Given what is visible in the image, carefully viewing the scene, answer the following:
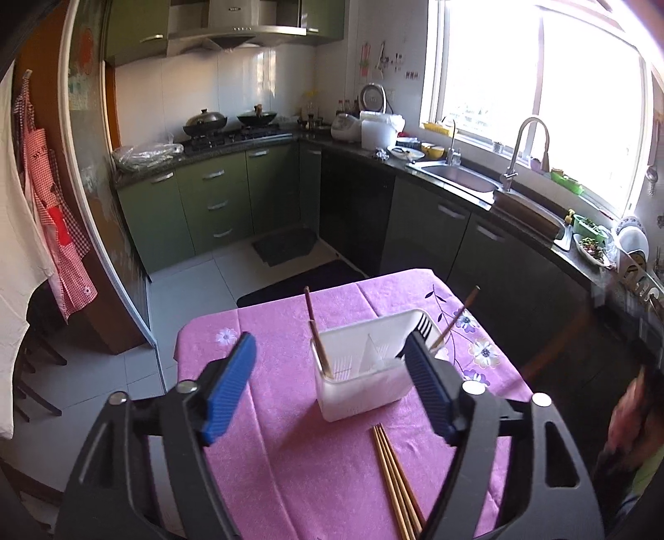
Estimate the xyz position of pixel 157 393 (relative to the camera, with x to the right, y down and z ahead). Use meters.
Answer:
(-0.848, 0.601, 0.947)

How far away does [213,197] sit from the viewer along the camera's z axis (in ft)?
4.922

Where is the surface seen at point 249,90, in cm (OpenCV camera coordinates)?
(-64.9, -147.8, 161.9)

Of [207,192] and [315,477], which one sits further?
[207,192]

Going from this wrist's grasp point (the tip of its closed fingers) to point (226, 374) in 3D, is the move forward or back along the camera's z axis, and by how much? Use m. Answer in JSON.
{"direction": "back", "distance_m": 0.045}

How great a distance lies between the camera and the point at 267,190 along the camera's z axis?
5.619 feet

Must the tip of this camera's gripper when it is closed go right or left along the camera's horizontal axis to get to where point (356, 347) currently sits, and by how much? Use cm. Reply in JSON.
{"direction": "right", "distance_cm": 3.3}

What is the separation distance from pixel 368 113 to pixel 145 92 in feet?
5.289

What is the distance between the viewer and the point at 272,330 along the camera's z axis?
456 mm

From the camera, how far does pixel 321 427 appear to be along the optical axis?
0.322m

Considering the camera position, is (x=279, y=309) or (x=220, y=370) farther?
(x=279, y=309)

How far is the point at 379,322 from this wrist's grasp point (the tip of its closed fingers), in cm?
17.1

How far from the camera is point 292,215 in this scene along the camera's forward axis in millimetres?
1978

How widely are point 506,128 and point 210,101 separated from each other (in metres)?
2.049

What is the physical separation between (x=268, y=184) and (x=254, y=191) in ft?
0.368

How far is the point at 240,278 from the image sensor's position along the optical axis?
161.8cm

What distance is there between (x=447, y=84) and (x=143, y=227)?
2.168 meters

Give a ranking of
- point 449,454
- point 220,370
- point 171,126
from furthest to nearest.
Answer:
point 171,126 → point 449,454 → point 220,370

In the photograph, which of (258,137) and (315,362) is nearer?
(315,362)

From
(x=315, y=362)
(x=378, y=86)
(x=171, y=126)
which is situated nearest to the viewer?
(x=315, y=362)

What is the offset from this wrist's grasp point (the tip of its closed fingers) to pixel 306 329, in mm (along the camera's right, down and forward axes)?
(-42, 70, 332)

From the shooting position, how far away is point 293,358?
414 millimetres

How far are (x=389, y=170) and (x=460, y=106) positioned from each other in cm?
81.0

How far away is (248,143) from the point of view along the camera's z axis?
143.7 centimetres

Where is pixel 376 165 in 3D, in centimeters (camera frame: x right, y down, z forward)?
(22.7, -51.4, 114.1)

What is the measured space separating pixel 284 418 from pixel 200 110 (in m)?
2.063

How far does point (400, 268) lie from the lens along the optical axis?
4.206 ft
